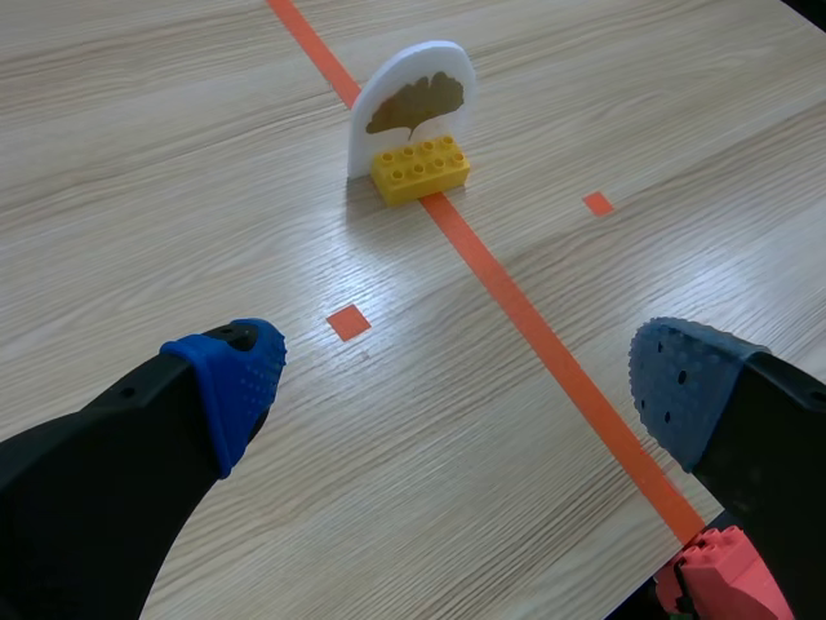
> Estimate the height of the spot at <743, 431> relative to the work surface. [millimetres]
around 207 mm
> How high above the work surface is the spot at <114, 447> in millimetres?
around 205 mm
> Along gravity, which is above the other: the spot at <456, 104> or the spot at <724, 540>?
the spot at <456, 104>
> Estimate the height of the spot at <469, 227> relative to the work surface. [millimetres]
around 0 mm
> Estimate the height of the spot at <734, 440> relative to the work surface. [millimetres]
around 204 mm
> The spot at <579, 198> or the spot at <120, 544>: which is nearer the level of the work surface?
the spot at <579, 198>
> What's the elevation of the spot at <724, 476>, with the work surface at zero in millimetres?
around 198 mm
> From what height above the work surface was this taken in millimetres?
around 282 mm
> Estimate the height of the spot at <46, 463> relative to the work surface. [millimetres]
around 213 mm
